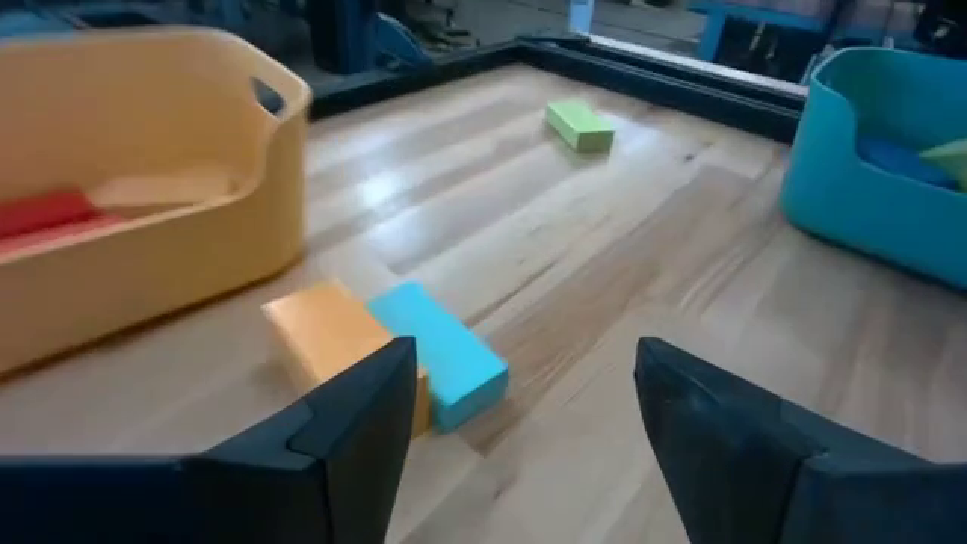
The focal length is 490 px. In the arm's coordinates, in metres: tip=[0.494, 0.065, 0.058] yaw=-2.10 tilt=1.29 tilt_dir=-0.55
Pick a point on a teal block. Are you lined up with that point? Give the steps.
Teal block: at (464, 367)
Where the gripper would land if it went straight down: (508, 514)
Gap right in the picture ≈ -0.016 m
Gap up in the picture ≈ 0.043 m
Picture right, in the arm's axes = (cos(yaw), sin(yaw)) = (cos(-2.10), sin(-2.10)) = (-0.505, -0.863)
Picture up, in the arm's axes = (-sin(yaw), cos(yaw)) = (0.863, -0.505)
Move = gap right × picture right + gap up × picture up = -0.016 × (-0.505, -0.863) + 0.043 × (0.863, -0.505) = (0.045, -0.008) m
Goal = tip + move = (0.494, 0.065) + (0.045, -0.008) = (0.539, 0.057) m
Length of the move = √(0.045² + (-0.008)²) = 0.046 m
Lined up (within 0.02 m)? 0.046 ≥ 0.02, so no
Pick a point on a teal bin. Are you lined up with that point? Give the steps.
Teal bin: at (887, 92)
Where the gripper would land if it went straight down: (508, 514)
Gap right in the picture ≈ 0.256 m
Gap up in the picture ≈ 0.255 m
Picture right, in the arm's axes = (cos(yaw), sin(yaw)) = (cos(-2.10), sin(-2.10)) = (-0.505, -0.863)
Picture up, in the arm's axes = (-sin(yaw), cos(yaw)) = (0.863, -0.505)
Move = gap right × picture right + gap up × picture up = 0.256 × (-0.505, -0.863) + 0.255 × (0.863, -0.505) = (0.091, -0.350) m
Goal = tip + move = (0.494, 0.065) + (0.091, -0.350) = (0.585, -0.285) m
Length of the move = √(0.091² + (-0.350)²) = 0.362 m
Lined up (within 0.02 m)? 0.362 ≥ 0.02, so no
